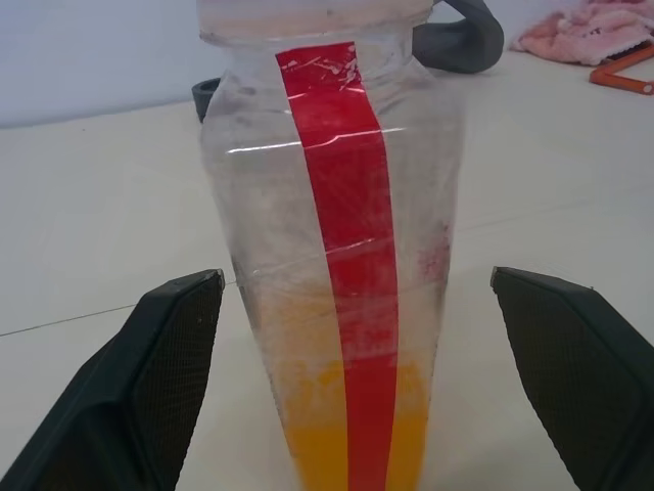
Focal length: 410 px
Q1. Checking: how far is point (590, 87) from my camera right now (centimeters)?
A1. 45.3 cm

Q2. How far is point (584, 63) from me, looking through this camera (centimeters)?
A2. 52.3 cm

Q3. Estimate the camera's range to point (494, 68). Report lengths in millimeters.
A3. 544 mm

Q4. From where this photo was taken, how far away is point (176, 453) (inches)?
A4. 2.7 in

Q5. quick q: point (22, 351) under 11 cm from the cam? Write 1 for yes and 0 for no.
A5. 0

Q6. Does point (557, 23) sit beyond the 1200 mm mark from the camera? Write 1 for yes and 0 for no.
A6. 0

